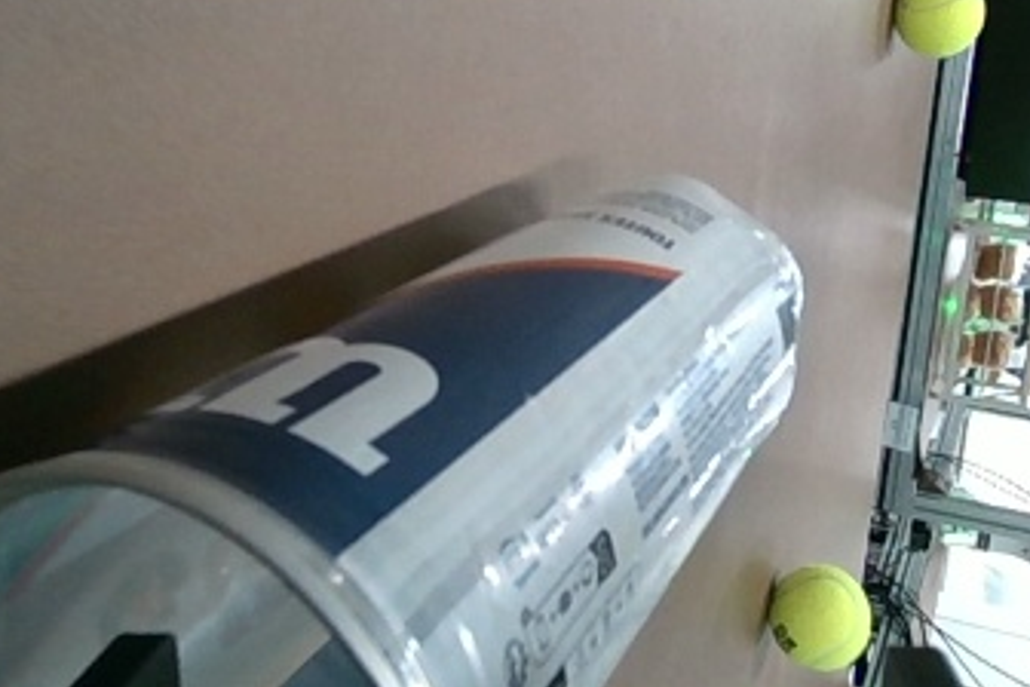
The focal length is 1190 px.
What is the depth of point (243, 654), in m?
0.180
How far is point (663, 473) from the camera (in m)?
0.198
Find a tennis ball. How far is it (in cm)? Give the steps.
Pixel: (820, 608)
Edge pixels: (820, 565), (820, 670)
Apparent span = 670 - 565 = 105 px
True span ≈ 6.5 cm
Depth = focal length · true span / apparent span = 1190 · 6.5 / 105 = 73.7 cm
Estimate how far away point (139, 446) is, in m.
0.141
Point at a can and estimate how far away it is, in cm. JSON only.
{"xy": [403, 538], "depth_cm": 14.2}
